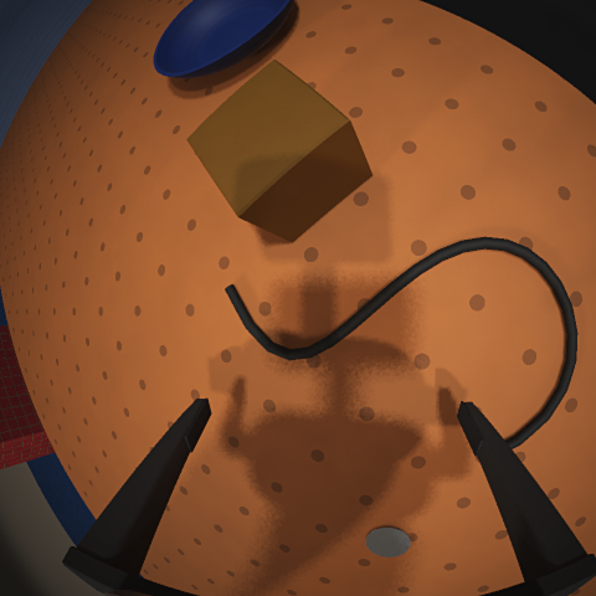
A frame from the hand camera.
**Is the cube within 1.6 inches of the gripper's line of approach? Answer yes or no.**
No

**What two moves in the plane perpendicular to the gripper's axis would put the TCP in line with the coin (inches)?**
Right 1.2 inches, down 4.0 inches

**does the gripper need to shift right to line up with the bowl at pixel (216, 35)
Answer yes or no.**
No

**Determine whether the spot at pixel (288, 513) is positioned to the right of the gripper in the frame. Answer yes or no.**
No

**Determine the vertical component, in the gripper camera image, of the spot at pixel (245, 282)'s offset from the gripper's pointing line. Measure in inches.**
Up 1.0 inches

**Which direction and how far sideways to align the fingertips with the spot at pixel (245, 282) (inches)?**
Left 1.9 inches

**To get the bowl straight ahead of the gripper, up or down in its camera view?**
Up

